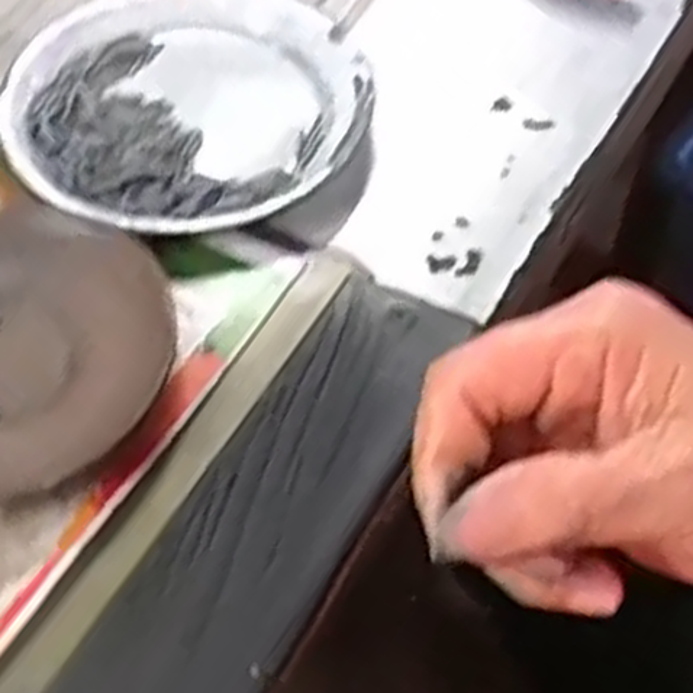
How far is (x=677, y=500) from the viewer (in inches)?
10.45

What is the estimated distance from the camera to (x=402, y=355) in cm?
36.7

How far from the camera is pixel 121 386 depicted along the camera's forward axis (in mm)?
358

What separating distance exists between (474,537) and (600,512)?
0.094 feet

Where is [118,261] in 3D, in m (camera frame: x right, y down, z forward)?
(-0.074, -0.027, 0.378)

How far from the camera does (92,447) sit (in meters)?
0.350

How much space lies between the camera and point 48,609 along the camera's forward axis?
319 millimetres

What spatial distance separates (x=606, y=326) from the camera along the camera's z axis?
282 millimetres

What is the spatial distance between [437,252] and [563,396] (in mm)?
141

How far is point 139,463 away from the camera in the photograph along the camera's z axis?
35.0cm

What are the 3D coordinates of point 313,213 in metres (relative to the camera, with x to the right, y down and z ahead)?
(-0.012, -0.045, 0.412)

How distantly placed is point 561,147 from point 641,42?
6.2 cm

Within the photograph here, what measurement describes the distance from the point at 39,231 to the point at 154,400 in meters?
0.076

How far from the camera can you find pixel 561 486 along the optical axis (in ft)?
0.876

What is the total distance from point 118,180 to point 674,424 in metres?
0.230

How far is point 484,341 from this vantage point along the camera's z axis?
11.16 inches

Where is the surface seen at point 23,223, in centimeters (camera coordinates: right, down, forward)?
(-10.9, -4.1, 39.0)
